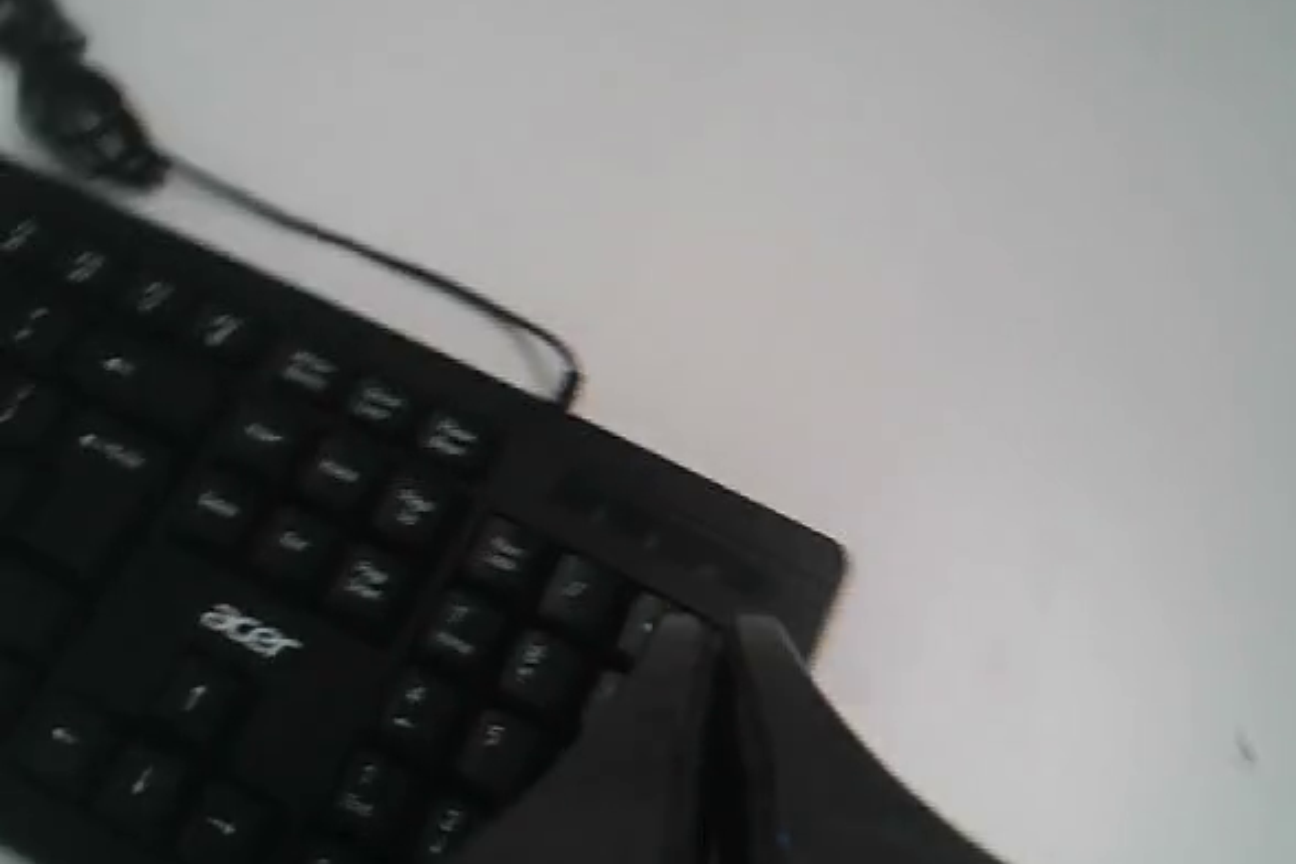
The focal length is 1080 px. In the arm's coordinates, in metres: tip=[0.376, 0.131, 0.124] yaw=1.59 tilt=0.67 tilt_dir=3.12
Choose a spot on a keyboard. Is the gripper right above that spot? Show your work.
Keyboard: at (331, 580)
Where the gripper would land: (672, 779)
Gap right in the picture ≈ -0.074 m
Gap up in the picture ≈ 0.038 m
Picture right, in the arm's axes = (cos(yaw), sin(yaw)) = (cos(1.59), sin(1.59)) = (-0.019, 1.000)
Picture up, in the arm's axes = (-sin(yaw), cos(yaw)) = (-1.000, -0.019)
Move = gap right × picture right + gap up × picture up = -0.074 × (-0.019, 1.000) + 0.038 × (-1.000, -0.019) = (-0.037, -0.075) m
Goal = tip + move = (0.376, 0.131) + (-0.037, -0.075) = (0.339, 0.056) m
Length of the move = √((-0.037)² + (-0.075)²) = 0.084 m
Lined up (within 0.02 m)? 0.084 ≥ 0.02, so no
